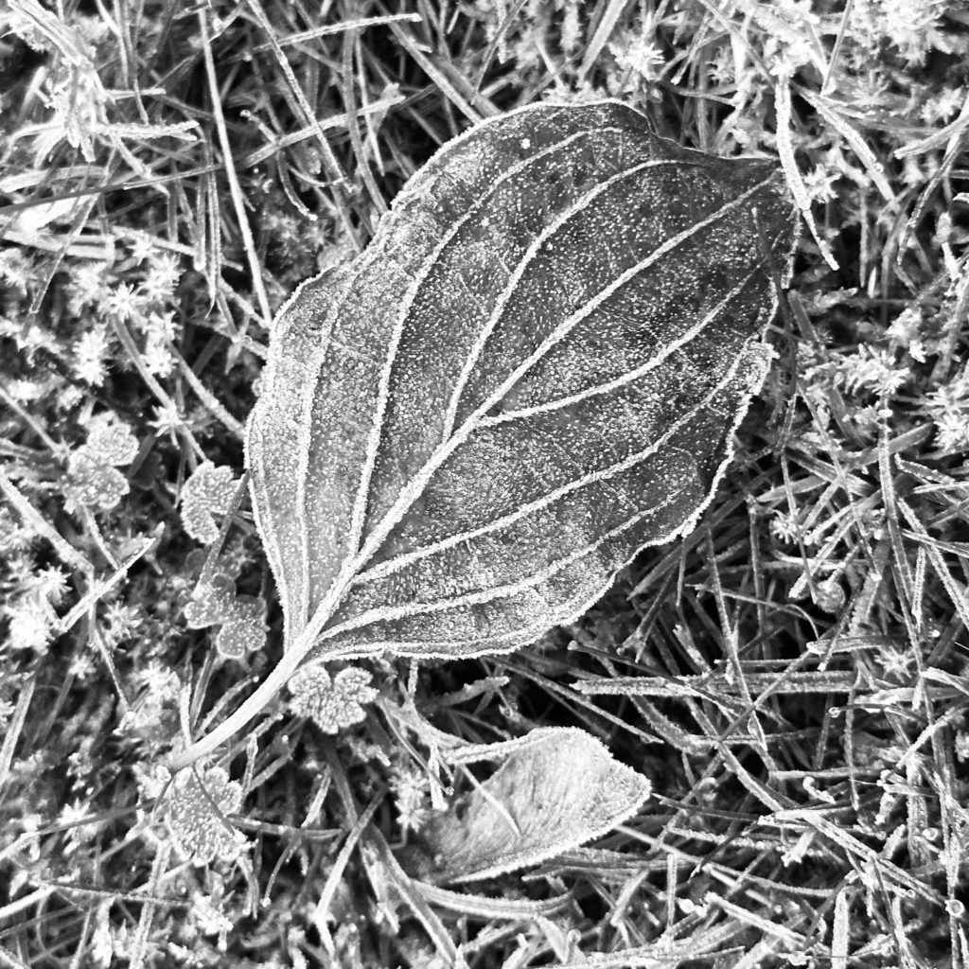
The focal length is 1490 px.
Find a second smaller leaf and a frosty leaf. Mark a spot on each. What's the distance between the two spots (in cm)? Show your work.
Second smaller leaf: at (531, 806), depth ≈ 16.0 cm
Frosty leaf: at (512, 388), depth ≈ 14.6 cm
Difference across the image ≈ 4.4 cm
Depth difference = 16.0 − 14.6 = 1.4 cm
Total distance = √(difference across the image² + depth difference²) = √(4.4² + 1.4²) = 4.6 cm
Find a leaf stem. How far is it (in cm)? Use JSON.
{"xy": [241, 712], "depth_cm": 15.3}
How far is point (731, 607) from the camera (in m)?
0.163
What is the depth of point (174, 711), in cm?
16.3
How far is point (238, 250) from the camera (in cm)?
16.3
